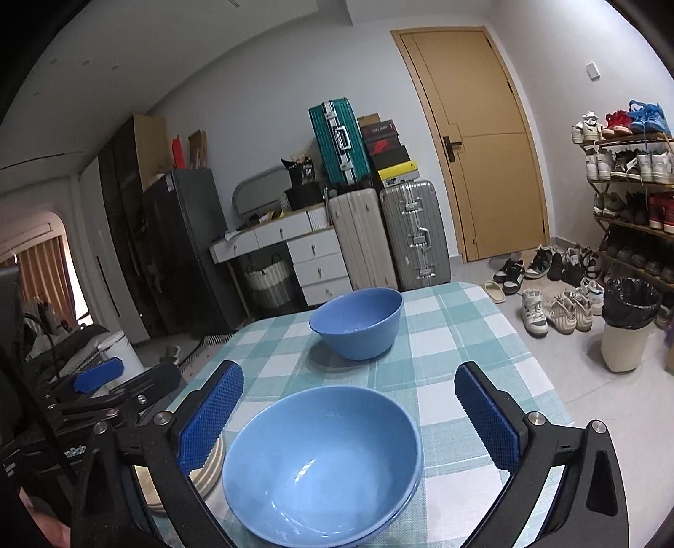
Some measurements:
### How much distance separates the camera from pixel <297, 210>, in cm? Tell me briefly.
In this image, the depth of pixel <297, 210> is roughly 159.2 cm.

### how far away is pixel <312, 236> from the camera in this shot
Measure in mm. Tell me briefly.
The estimated depth of pixel <312, 236> from the camera is 1623 mm.

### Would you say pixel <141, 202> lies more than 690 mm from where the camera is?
Yep

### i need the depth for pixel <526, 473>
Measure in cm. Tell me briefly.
Pixel <526, 473> is at a depth of 4.1 cm.

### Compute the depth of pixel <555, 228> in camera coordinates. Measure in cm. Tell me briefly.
Along the camera's viewing axis, pixel <555, 228> is 171.8 cm out.

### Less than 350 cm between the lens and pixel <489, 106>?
Yep

